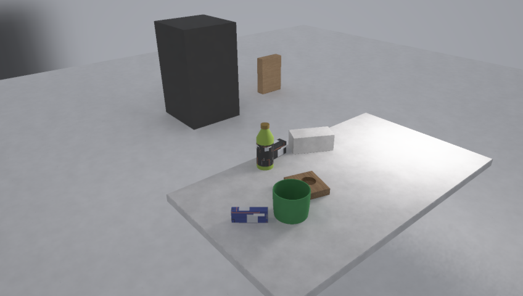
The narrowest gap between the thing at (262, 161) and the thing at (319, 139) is 10.4 cm.
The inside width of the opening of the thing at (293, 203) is 10.3 cm.
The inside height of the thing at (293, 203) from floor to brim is 8.1 cm.
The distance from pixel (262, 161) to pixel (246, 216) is 29.0 cm.
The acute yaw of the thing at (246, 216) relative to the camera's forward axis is 89 deg.
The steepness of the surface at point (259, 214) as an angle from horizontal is 89 deg.
